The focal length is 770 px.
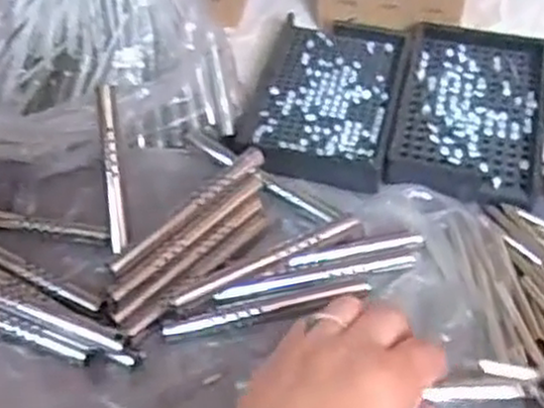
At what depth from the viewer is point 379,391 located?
11.98 inches

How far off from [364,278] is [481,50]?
0.680 feet

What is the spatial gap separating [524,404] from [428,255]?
94 millimetres

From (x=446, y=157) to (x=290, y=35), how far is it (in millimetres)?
151

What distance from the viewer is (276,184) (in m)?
0.448

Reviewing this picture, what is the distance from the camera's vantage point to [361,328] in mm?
336

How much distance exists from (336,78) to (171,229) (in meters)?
0.167

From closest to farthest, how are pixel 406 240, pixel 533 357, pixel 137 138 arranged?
pixel 533 357
pixel 406 240
pixel 137 138

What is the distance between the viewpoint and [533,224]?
17.32 inches

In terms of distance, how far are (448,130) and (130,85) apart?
0.198 metres

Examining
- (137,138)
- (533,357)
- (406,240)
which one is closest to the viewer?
(533,357)

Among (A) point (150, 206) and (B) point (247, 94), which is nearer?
(A) point (150, 206)

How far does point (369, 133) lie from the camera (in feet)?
1.559

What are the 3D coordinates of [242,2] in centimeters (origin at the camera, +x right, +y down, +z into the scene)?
(-2.3, -15.3, 58.1)

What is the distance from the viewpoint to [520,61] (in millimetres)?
519

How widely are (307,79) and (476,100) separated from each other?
0.361ft

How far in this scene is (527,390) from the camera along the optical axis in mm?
368

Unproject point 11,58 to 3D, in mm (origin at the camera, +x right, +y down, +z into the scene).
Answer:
(-156, -87, 455)

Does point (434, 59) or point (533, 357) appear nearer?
point (533, 357)

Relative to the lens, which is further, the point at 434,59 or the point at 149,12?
the point at 434,59

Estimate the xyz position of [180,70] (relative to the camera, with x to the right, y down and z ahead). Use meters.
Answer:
(-0.056, -0.082, 0.469)

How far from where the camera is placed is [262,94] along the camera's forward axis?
0.499 m

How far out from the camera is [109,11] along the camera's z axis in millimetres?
459
